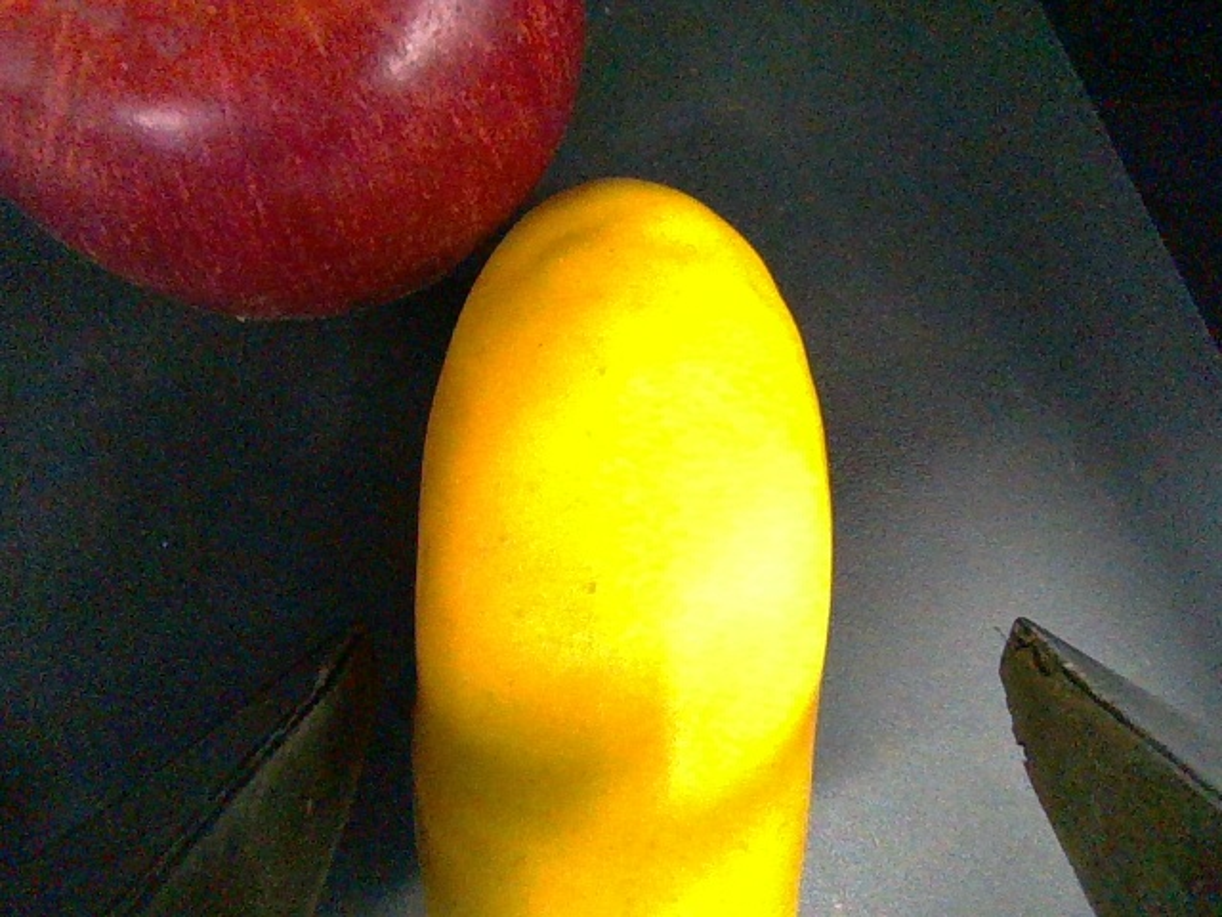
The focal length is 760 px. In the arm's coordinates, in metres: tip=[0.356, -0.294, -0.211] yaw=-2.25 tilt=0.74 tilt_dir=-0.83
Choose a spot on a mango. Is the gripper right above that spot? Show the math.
Mango: pixel (621, 554)
Going straight down, the gripper lands at: (672, 638)
Offset right in the image ≈ -0.011 m
Offset up in the image ≈ 0.008 m
Image right, in the arm's axes = (cos(yaw), sin(yaw)) = (cos(-2.25), sin(-2.25)) = (-0.628, -0.778)
Image up, in the arm's axes = (-sin(yaw), cos(yaw)) = (0.778, -0.628)
Move = offset right × image right + offset up × image up = -0.011 × (-0.628, -0.778) + 0.008 × (0.778, -0.628) = (0.013, 0.004) m
Target = tip + move = (0.356, -0.294) + (0.013, 0.004) = (0.369, -0.290) m
Length of the move = √(0.013² + 0.004²) = 0.014 m
Lined up (within 0.02 m)? 0.014 < 0.02, so yes
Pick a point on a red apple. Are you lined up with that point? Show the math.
Red apple: pixel (287, 132)
Going straight down, the gripper lands at: (672, 638)
Offset right in the image ≈ -0.045 m
Offset up in the image ≈ 0.048 m
Image right, in the arm's axes = (cos(yaw), sin(yaw)) = (cos(-2.25), sin(-2.25)) = (-0.628, -0.778)
Image up, in the arm's axes = (-sin(yaw), cos(yaw)) = (0.778, -0.628)
Move = offset right × image right + offset up × image up = -0.045 × (-0.628, -0.778) + 0.048 × (0.778, -0.628) = (0.066, 0.005) m
Target = tip + move = (0.356, -0.294) + (0.066, 0.005) = (0.422, -0.289) m
Length of the move = √(0.066² + 0.005²) = 0.066 m
Lined up (within 0.02 m)? 0.066 ≥ 0.02, so no
